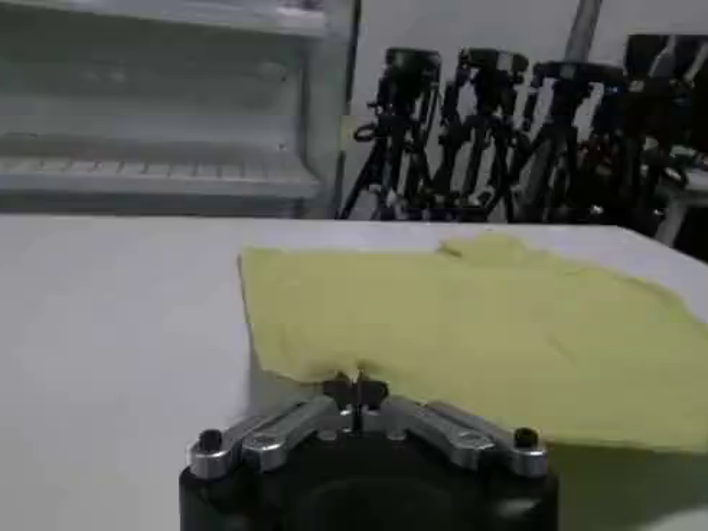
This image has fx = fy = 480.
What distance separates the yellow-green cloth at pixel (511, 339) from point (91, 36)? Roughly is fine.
1.34 meters
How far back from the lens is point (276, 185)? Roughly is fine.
1.12 meters
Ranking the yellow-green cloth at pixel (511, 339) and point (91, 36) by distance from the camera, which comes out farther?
Point (91, 36)
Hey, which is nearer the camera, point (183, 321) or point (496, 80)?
Point (183, 321)
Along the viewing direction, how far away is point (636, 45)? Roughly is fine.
1.89 meters
